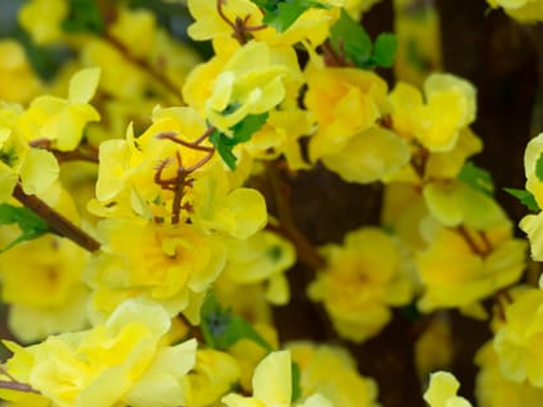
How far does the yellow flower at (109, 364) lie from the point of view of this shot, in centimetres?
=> 39.9
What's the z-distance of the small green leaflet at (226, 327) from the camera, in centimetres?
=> 47.1
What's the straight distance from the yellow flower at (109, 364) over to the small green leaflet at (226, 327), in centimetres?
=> 7.7
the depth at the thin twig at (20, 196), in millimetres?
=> 434
